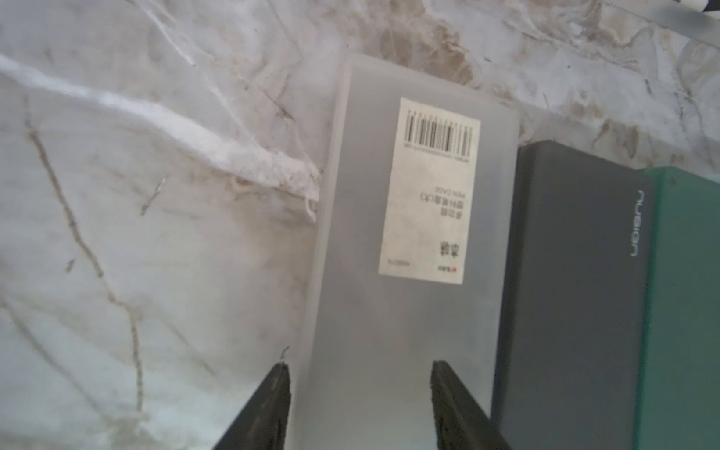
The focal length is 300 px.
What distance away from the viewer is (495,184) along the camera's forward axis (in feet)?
0.368

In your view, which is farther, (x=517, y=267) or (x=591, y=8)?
(x=591, y=8)

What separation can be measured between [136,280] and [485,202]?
0.124 meters

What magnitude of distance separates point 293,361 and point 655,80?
238mm

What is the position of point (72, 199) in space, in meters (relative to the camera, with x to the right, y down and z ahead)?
(-0.092, -0.008, 0.094)

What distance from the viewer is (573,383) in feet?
0.382

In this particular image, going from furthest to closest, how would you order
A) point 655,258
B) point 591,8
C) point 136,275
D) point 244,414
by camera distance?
point 591,8 > point 655,258 > point 136,275 > point 244,414

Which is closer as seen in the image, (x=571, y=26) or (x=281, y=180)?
(x=281, y=180)

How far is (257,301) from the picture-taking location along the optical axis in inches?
4.28

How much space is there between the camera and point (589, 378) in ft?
0.390

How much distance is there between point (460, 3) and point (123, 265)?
0.167m

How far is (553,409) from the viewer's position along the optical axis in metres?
0.113

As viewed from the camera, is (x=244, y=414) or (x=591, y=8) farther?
(x=591, y=8)

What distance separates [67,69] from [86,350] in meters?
0.084

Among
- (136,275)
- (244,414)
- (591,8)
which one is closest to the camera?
(244,414)

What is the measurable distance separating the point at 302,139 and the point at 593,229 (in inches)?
4.82

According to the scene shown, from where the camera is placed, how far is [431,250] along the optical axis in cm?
10.4

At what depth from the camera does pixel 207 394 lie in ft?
0.346

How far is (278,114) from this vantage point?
0.110 meters

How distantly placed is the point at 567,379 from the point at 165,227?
0.157m

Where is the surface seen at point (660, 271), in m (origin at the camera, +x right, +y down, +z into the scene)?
(0.136, 0.019, 0.134)

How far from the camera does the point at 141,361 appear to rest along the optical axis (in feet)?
0.329

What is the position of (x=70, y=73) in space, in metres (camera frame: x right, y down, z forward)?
(-0.093, -0.045, 0.093)
